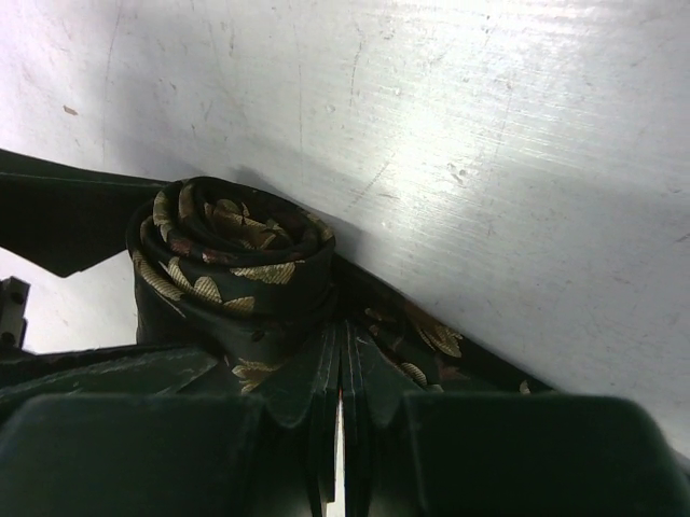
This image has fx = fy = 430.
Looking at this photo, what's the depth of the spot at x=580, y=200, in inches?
About 4.1 in.
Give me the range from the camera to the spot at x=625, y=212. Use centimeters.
About 10.1 cm.
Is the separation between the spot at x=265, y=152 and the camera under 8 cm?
No.
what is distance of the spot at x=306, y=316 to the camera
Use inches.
About 5.4 in.
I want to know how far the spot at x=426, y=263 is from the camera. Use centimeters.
About 13.9 cm.
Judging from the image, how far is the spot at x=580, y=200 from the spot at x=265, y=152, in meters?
About 0.105 m.
